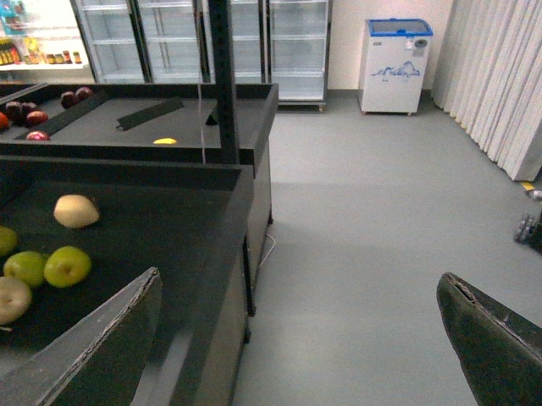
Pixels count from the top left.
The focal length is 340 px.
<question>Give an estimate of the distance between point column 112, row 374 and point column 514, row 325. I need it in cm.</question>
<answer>9.0</answer>
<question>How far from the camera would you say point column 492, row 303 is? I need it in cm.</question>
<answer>8.3</answer>
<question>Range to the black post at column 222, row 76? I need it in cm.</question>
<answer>82.4</answer>
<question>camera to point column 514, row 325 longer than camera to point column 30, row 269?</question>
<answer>No</answer>
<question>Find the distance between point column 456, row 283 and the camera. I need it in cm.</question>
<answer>9.2</answer>
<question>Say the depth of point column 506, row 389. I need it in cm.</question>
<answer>7.4</answer>
